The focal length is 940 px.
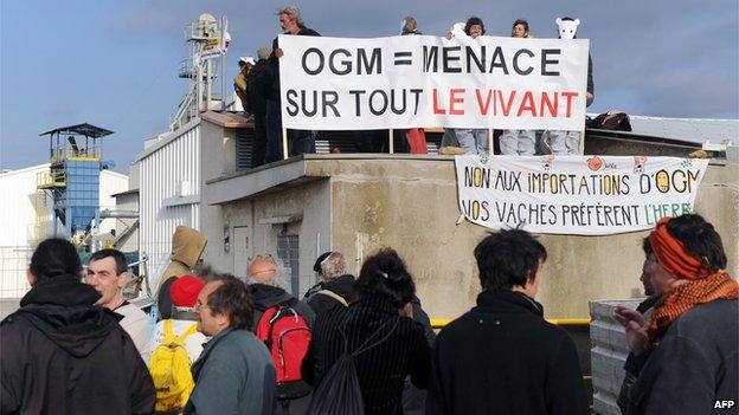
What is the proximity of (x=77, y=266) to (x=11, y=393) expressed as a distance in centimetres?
72

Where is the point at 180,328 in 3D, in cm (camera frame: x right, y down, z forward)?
(-126, 81, 626)

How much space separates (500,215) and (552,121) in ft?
4.44

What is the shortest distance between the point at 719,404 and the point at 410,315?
87.5 inches

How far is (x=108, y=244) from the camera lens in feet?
124

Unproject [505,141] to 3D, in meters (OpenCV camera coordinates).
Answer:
(1.67, -0.82, 11.54)

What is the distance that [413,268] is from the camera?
10586 millimetres

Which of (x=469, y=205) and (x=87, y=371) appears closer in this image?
(x=87, y=371)

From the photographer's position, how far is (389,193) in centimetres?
1054

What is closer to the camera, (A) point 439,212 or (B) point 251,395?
(B) point 251,395

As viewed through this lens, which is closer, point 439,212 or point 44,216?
point 439,212

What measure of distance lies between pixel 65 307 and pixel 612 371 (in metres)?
4.14

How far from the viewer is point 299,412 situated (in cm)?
622

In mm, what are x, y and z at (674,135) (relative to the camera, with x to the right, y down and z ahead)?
(5228, -1238, 16094)

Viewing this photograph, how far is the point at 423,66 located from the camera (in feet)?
36.2

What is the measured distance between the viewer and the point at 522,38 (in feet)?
36.9

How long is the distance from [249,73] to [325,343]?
8.16 meters

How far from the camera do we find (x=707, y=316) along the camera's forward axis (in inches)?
136

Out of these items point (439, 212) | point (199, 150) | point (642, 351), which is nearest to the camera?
point (642, 351)

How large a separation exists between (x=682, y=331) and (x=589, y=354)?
19.9ft

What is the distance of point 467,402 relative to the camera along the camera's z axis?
13.2 ft

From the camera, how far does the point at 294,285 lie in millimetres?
11594

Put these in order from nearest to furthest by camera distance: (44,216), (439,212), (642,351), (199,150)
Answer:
(642,351) → (439,212) → (199,150) → (44,216)
